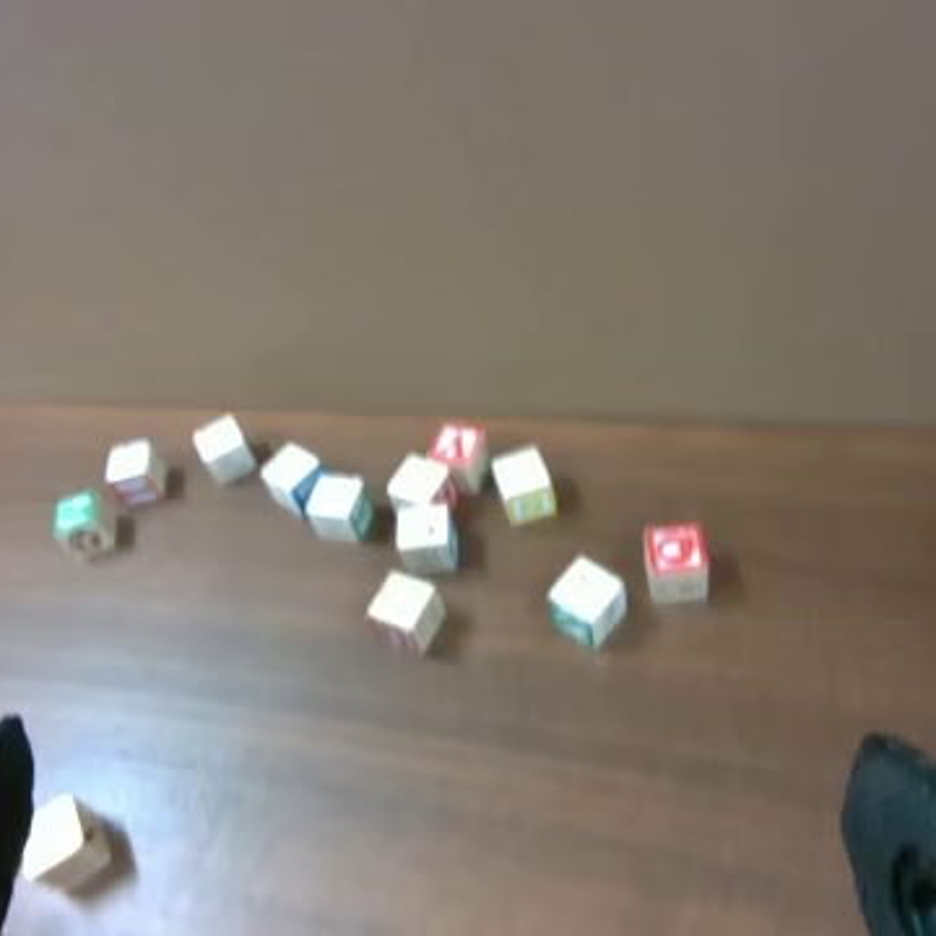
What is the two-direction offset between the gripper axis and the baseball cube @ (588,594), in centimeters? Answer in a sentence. Move 7.6 centimetres to the right and 17.5 centimetres down.
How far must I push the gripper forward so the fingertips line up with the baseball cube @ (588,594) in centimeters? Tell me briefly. Roughly 30.4 centimetres ahead of the tips.
